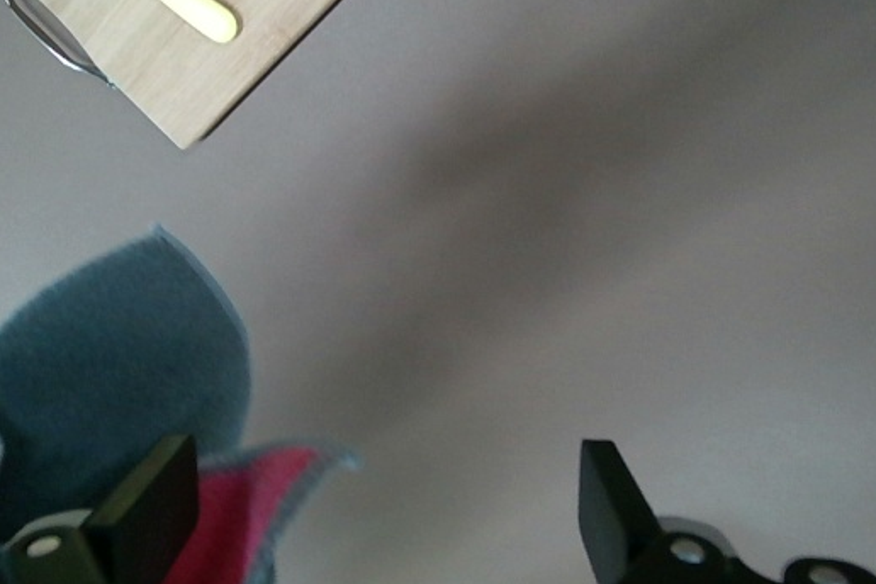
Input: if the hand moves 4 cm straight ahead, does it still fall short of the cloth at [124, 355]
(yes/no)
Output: No.
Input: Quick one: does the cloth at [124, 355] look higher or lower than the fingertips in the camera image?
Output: Higher.
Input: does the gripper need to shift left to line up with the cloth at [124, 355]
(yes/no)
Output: Yes.
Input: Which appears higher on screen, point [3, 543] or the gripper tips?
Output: The gripper tips.
